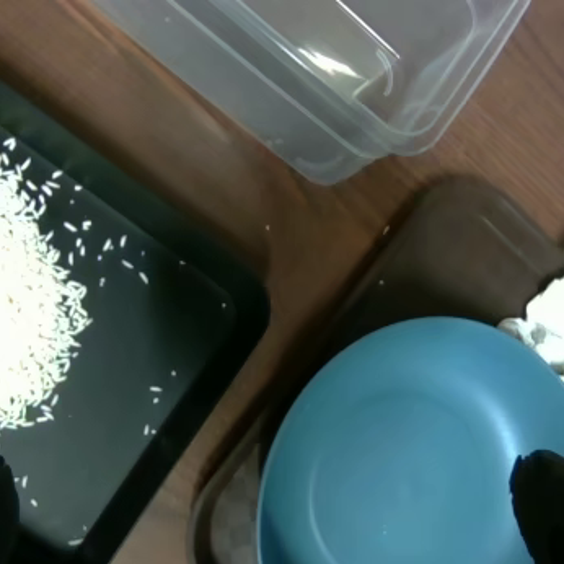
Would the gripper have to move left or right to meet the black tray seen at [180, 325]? left
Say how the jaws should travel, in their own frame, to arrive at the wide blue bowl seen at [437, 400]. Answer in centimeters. 10.8 to the right, 12.8 down, 19.1 forward
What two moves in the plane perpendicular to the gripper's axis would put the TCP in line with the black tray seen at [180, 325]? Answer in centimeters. 4.4 to the left, 7.0 down
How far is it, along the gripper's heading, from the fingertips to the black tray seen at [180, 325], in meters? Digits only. 0.182
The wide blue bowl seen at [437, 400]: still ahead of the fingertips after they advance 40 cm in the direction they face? No.
